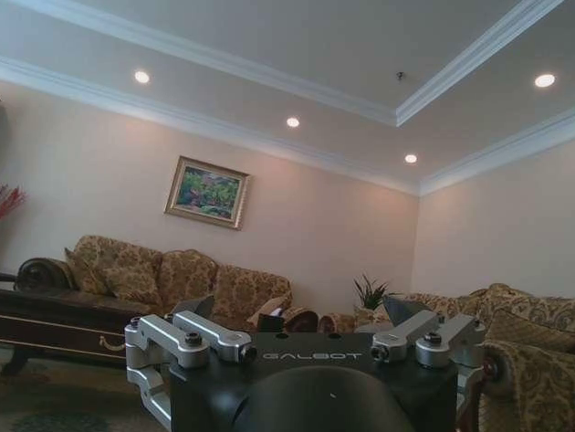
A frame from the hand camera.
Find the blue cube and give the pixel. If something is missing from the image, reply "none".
none
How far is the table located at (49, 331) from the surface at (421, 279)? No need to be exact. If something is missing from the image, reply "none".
370 cm
